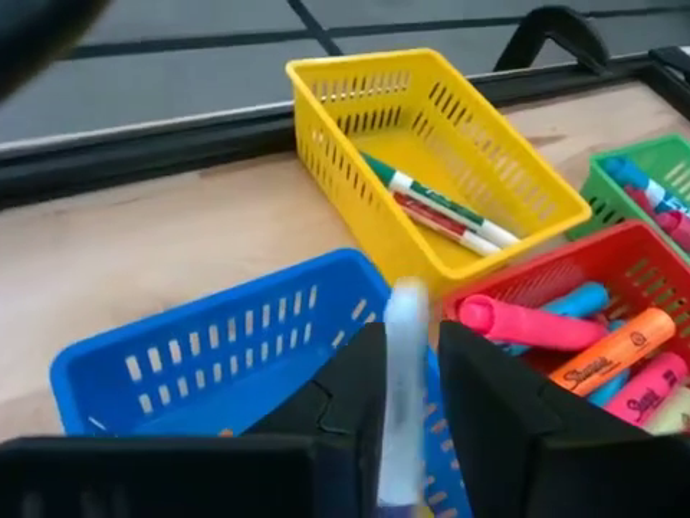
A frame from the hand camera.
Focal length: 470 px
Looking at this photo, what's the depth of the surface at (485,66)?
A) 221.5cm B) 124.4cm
A) 221.5cm
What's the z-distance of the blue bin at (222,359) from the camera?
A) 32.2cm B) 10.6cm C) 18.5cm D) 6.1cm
C) 18.5cm
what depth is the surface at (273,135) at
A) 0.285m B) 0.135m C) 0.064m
A) 0.285m
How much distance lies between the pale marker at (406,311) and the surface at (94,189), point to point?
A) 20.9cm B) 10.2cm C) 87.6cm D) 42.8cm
A) 20.9cm
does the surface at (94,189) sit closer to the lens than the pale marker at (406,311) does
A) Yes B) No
B) No
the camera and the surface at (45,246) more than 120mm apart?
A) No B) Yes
B) Yes
